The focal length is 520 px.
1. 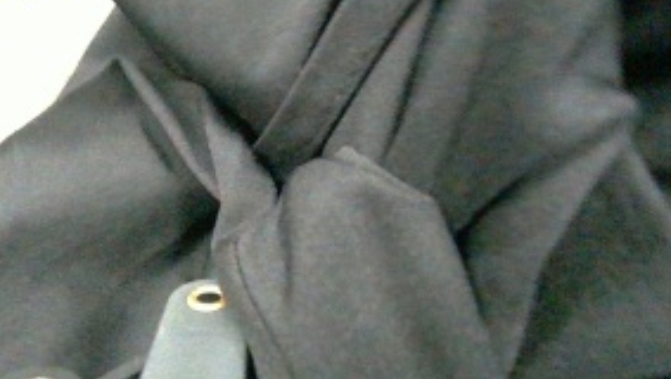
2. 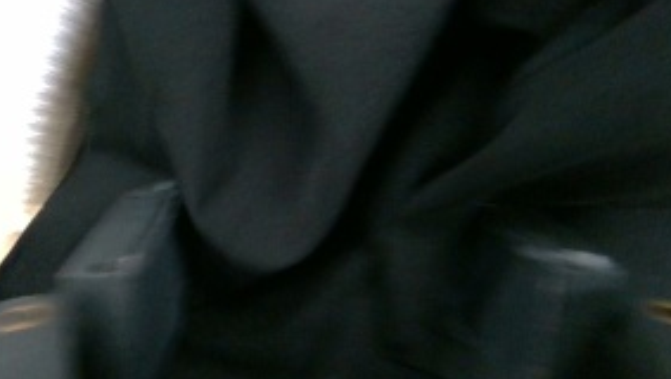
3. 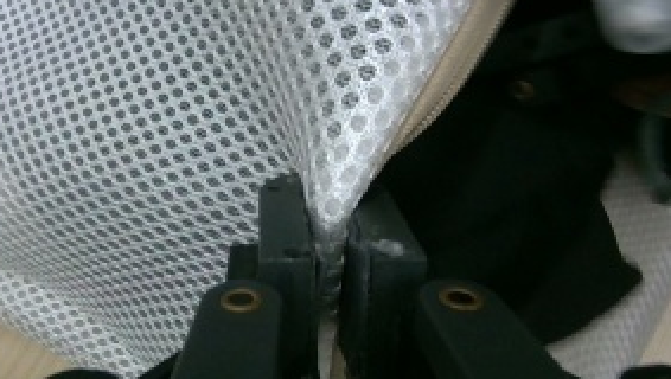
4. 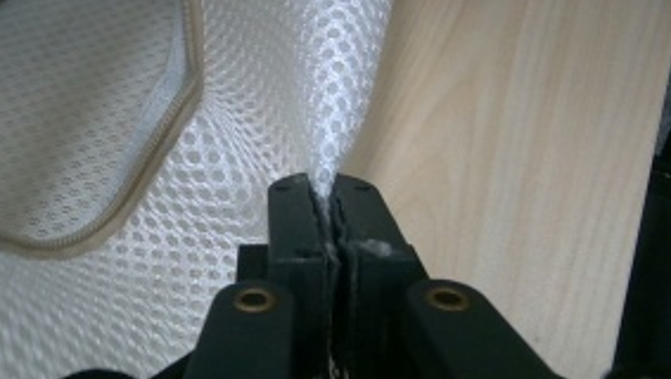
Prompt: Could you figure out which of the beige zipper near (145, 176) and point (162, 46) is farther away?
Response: point (162, 46)

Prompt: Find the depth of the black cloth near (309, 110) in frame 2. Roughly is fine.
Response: 3 inches

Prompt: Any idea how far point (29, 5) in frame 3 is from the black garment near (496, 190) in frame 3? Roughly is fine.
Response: 7 inches

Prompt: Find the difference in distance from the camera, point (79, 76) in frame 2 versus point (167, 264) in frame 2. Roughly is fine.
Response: 3 inches

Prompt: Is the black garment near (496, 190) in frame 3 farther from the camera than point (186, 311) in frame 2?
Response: yes

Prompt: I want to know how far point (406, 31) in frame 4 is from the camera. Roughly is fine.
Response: 7 inches

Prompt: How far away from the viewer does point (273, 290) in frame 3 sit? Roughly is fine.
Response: 3 inches

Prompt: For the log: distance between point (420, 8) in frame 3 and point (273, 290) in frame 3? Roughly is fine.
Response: 2 inches

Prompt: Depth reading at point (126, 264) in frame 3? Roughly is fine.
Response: 6 inches

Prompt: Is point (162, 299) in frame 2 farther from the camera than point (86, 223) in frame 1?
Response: no

